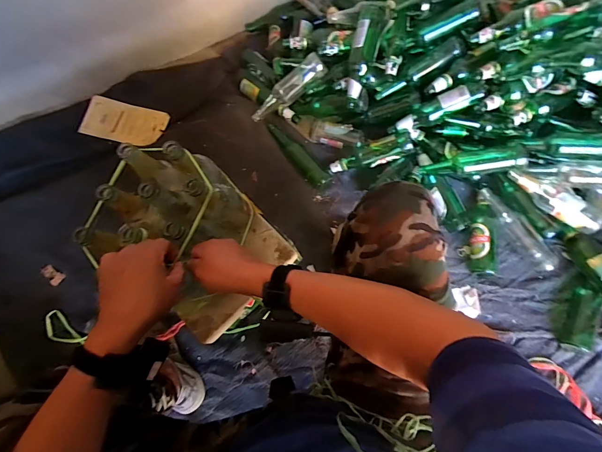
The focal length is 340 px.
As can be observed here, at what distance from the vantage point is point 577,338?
0.813 meters

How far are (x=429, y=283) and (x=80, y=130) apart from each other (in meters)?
1.099

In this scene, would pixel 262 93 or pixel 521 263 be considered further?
pixel 262 93

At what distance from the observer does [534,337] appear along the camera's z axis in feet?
2.786

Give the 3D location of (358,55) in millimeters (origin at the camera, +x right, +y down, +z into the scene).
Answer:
(156, -458, 916)

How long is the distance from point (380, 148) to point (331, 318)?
2.208ft

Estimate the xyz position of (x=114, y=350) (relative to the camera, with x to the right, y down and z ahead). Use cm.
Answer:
(-21.3, 14.3, 40.0)

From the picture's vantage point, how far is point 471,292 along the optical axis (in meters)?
0.899

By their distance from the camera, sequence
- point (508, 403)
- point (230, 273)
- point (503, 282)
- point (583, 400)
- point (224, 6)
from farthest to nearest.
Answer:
point (224, 6), point (503, 282), point (583, 400), point (230, 273), point (508, 403)

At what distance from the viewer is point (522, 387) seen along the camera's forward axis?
9.20 inches

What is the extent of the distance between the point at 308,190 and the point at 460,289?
50.2cm

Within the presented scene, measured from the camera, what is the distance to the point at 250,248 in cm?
74.0

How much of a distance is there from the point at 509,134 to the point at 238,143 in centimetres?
78.2

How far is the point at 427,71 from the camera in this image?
0.934m

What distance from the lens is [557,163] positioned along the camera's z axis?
2.814 feet

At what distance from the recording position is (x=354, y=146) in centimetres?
101.9

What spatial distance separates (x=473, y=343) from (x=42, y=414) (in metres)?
0.451

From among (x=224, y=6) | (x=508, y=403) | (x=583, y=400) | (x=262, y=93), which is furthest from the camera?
(x=224, y=6)

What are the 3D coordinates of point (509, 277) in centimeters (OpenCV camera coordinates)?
(56.2, 13.9, 90.1)

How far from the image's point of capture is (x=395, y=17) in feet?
2.804

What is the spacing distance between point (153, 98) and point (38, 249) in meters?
0.541

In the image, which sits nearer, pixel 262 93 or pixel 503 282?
pixel 503 282

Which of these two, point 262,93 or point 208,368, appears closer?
point 208,368
